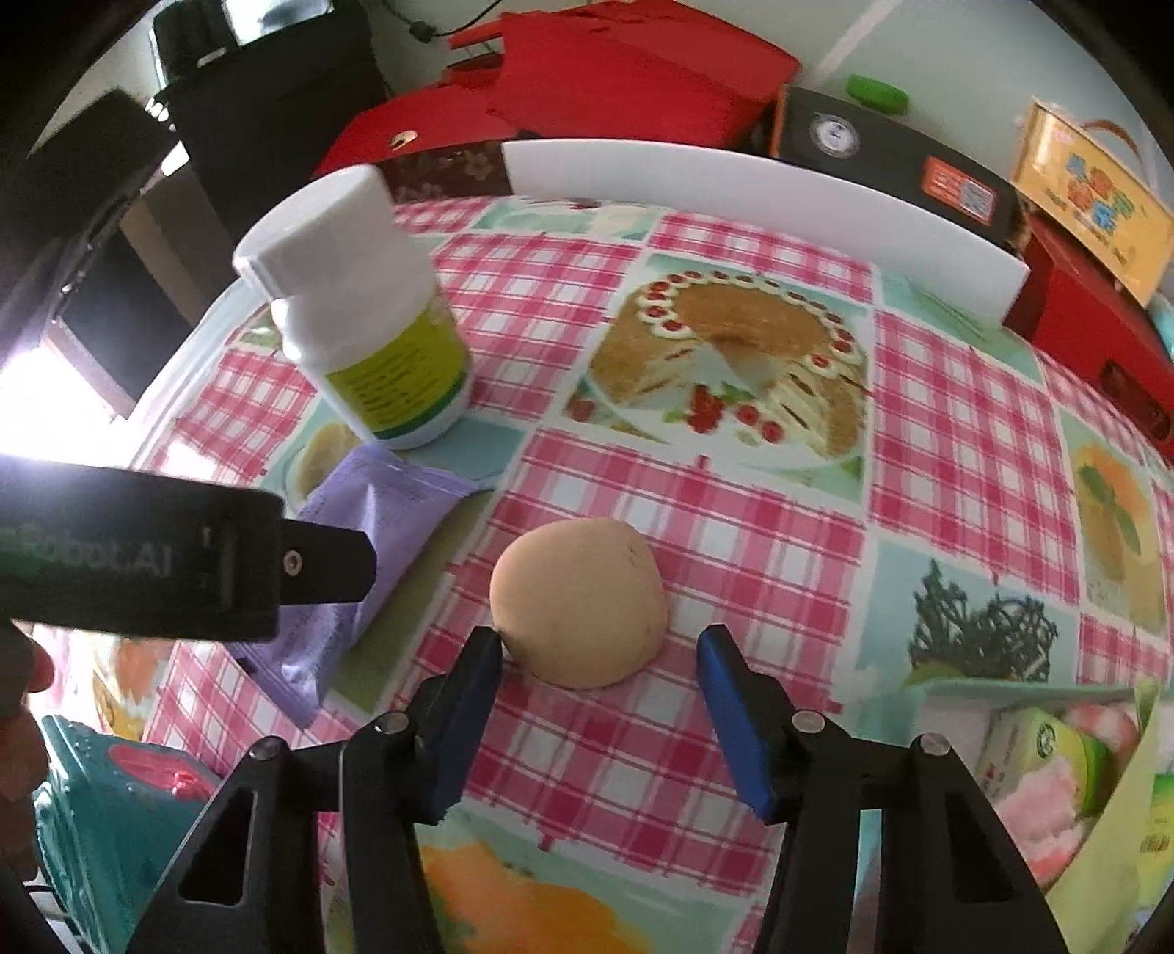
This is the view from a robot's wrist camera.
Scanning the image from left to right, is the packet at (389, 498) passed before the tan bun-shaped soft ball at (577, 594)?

Yes.

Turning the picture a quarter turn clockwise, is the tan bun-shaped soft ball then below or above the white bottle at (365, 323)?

Below.

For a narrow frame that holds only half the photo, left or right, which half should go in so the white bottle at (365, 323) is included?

Left.

